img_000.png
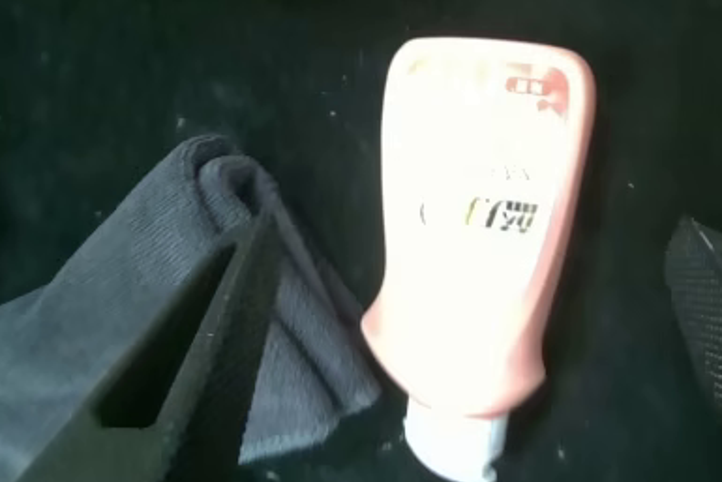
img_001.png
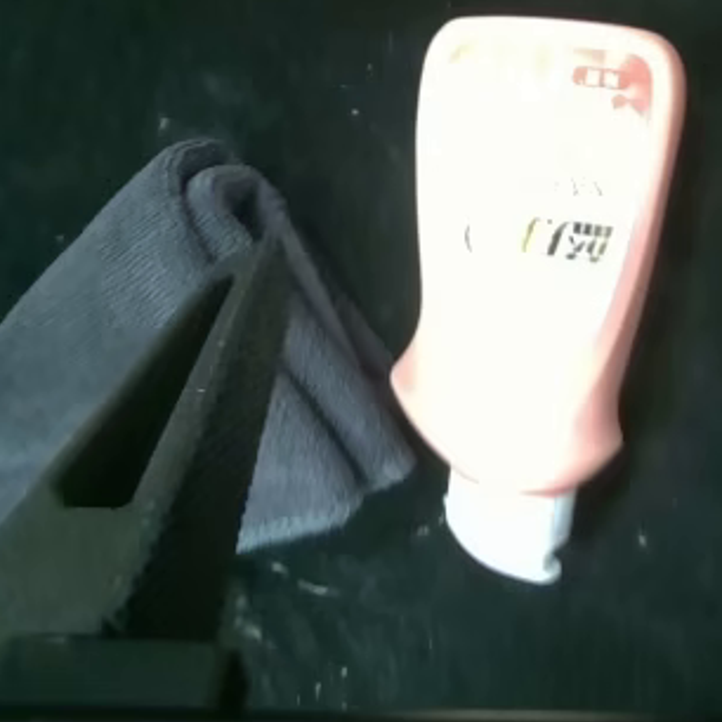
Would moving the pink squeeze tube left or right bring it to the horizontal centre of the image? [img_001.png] left
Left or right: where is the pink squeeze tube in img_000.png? right
